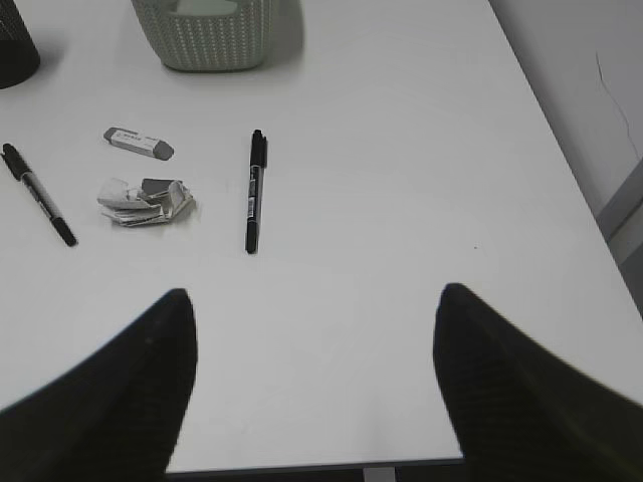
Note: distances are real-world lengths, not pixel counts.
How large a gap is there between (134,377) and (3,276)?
0.361 metres

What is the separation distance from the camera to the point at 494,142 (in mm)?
484

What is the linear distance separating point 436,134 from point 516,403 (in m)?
0.434

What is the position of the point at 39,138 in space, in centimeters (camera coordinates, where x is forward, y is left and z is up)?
(46.9, 26.7, 8.0)

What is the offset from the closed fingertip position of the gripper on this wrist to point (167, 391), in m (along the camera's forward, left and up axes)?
(-0.021, 0.030, -0.009)

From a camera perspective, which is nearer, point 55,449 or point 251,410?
point 55,449

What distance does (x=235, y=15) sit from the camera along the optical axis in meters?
0.476

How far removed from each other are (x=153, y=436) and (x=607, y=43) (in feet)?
1.701

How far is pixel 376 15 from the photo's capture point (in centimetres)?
61.5

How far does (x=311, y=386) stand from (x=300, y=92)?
0.312m

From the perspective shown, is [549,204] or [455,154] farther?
[455,154]

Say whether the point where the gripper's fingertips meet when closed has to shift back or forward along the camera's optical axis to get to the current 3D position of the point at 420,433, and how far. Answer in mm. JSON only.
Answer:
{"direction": "forward", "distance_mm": 197}

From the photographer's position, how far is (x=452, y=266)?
39.4 cm

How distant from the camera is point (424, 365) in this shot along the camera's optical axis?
34.4 centimetres

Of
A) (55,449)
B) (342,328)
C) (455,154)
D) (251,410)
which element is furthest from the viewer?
(455,154)

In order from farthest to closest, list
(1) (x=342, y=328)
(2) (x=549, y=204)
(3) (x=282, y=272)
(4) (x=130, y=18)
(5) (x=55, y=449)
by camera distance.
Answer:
(4) (x=130, y=18)
(2) (x=549, y=204)
(3) (x=282, y=272)
(1) (x=342, y=328)
(5) (x=55, y=449)

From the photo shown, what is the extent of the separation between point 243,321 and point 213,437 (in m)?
0.079

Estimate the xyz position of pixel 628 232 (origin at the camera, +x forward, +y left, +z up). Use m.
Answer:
(0.450, -0.276, -0.009)

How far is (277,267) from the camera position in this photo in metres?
0.389

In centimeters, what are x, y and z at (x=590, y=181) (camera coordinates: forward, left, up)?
(48.9, -26.2, 4.1)

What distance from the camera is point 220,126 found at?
487mm

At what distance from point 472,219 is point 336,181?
124 mm

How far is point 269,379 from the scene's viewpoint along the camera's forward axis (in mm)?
335

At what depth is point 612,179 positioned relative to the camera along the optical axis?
0.460 metres

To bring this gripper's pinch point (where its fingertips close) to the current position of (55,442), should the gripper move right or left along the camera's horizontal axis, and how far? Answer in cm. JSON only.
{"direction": "left", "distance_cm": 3.3}

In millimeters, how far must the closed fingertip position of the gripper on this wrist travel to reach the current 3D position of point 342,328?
244
